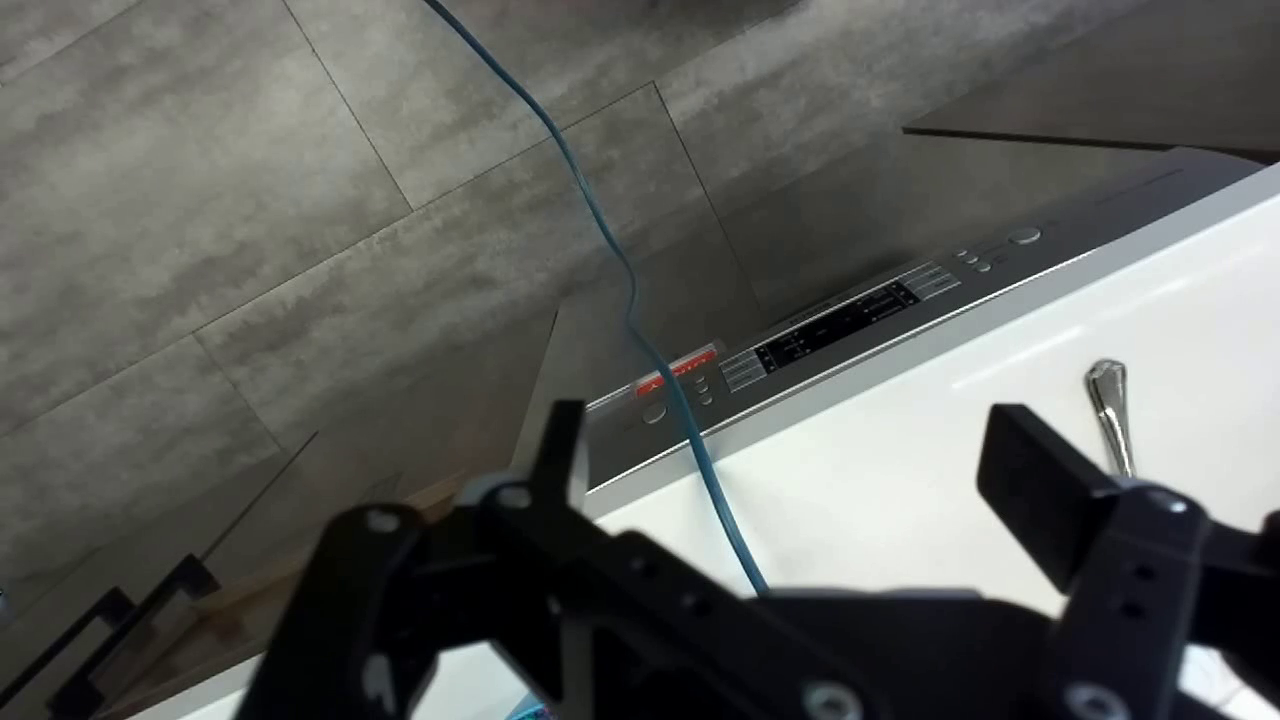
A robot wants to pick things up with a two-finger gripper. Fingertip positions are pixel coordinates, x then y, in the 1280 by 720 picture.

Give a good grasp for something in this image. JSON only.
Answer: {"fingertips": [[708, 525], [750, 506]]}

